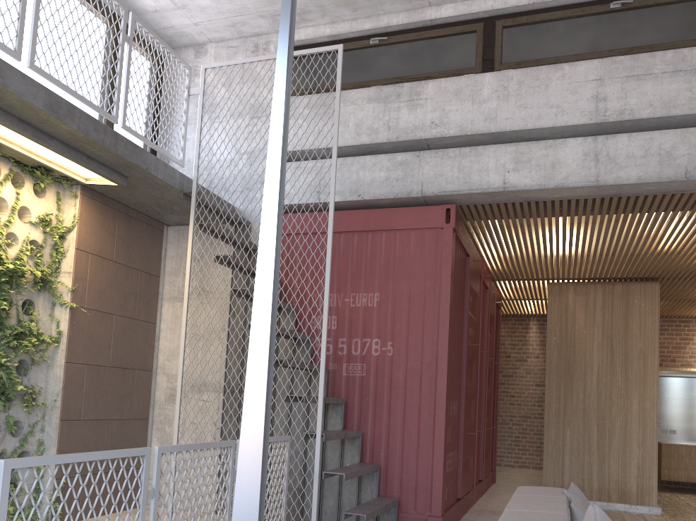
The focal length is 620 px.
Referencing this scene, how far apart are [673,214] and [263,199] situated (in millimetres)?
5309

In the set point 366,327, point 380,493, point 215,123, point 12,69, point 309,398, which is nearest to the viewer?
point 12,69

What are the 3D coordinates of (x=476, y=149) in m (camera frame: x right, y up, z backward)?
(1.18, 1.00, -5.89)

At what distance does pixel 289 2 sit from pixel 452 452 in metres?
4.91

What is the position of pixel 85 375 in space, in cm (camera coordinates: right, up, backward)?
(-237, -103, -548)

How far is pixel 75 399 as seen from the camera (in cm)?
533

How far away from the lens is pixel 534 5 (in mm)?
6077

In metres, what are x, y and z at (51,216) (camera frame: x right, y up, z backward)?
(-2.59, 0.38, -5.49)

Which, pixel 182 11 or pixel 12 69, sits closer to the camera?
pixel 12 69

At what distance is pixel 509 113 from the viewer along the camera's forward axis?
19.3 ft

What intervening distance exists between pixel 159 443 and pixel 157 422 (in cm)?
22

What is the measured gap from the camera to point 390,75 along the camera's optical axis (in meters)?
6.47

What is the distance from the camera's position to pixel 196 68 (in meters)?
7.16

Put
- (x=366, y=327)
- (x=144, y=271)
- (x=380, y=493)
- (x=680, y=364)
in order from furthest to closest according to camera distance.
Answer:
(x=680, y=364)
(x=144, y=271)
(x=366, y=327)
(x=380, y=493)

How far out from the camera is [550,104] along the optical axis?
576 cm

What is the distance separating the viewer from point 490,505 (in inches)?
291

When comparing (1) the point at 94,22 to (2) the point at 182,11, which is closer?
(1) the point at 94,22

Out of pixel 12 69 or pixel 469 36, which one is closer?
pixel 12 69

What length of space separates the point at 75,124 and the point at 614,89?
437cm

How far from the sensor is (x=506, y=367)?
508 inches

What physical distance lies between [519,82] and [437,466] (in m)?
3.55

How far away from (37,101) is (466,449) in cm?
515

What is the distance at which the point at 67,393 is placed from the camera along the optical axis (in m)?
5.25
